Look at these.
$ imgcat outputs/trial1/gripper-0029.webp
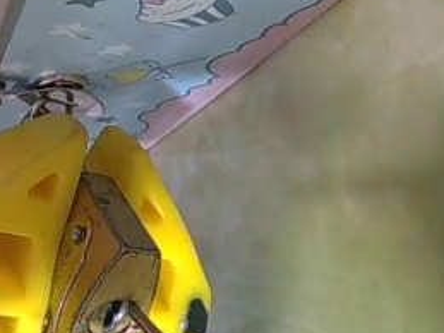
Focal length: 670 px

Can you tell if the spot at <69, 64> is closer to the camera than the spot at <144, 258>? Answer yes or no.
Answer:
No
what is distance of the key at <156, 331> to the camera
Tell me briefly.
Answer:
Approximately 0.118 m.
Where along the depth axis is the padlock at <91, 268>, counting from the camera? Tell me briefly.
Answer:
0.112 m from the camera.
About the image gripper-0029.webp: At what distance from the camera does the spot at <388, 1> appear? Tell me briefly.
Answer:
About 0.114 m from the camera.
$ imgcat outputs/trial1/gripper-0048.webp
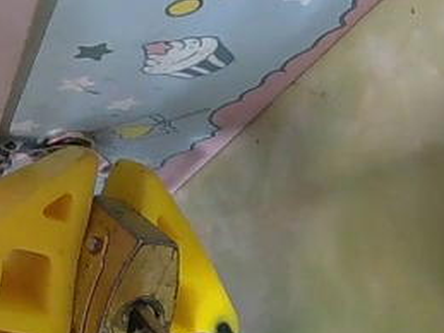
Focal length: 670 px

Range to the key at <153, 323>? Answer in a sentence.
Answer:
It's roughly 0.113 m from the lens.
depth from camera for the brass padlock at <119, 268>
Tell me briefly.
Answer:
Approximately 0.110 m.
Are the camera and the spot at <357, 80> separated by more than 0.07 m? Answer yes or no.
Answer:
Yes
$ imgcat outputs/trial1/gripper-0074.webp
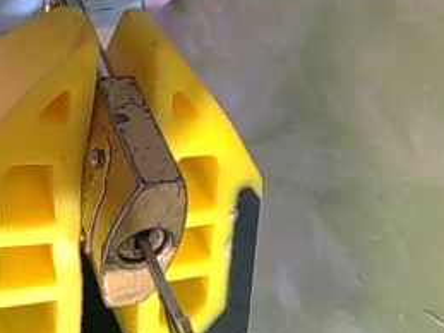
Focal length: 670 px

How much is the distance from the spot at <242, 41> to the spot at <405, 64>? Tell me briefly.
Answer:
Around 0.068 m, point to point.
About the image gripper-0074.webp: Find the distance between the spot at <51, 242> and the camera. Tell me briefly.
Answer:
Looks like 0.111 m.
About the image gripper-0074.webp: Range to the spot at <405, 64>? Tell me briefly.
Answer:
Approximately 0.128 m.
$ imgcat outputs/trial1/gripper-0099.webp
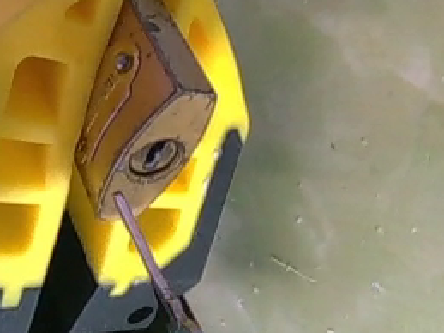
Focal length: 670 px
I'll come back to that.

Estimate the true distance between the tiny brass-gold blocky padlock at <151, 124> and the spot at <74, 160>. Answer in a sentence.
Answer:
My estimate is 0.022 m.
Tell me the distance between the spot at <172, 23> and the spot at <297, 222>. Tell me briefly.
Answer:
0.073 m
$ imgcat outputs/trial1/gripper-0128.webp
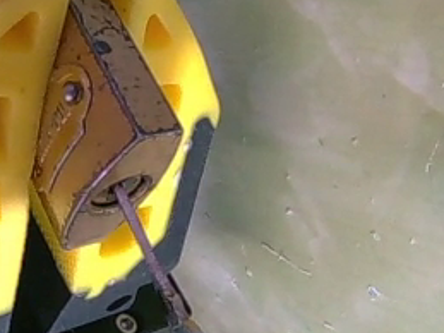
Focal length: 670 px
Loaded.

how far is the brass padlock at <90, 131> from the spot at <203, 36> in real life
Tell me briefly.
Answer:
Roughly 0.073 m.
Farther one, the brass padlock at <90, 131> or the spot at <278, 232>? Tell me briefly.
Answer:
Farther: the spot at <278, 232>
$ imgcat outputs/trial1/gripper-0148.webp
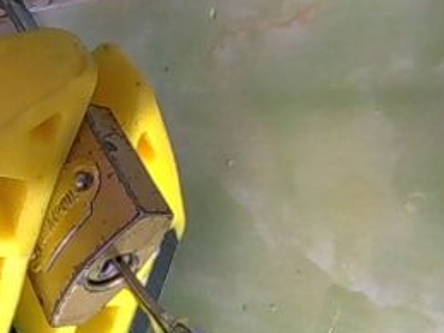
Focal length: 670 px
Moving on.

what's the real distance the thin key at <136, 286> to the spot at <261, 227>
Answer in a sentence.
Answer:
I get 0.048 m.
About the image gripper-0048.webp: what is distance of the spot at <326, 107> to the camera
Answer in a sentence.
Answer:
I'd estimate 0.136 m.
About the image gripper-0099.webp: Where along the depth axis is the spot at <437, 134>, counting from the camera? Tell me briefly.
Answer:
Depth: 0.126 m.
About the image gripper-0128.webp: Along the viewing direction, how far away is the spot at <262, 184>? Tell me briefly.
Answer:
Somewhere near 0.156 m.
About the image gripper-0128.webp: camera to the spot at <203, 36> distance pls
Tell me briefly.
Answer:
0.155 m or so.
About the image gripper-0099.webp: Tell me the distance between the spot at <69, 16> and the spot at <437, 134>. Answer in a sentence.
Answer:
My estimate is 0.071 m.
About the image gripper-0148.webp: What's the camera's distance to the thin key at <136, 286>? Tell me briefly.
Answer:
Estimated at 0.113 m.
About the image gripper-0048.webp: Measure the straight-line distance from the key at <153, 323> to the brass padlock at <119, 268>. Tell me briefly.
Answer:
About 0.011 m.
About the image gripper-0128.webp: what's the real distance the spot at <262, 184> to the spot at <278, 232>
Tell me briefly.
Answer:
Roughly 0.012 m in a straight line.
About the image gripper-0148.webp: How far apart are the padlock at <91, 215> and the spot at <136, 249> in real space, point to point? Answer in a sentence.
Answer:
I'd say 0.009 m.
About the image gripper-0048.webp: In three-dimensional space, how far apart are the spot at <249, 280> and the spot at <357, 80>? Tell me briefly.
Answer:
Somewhere around 0.066 m.
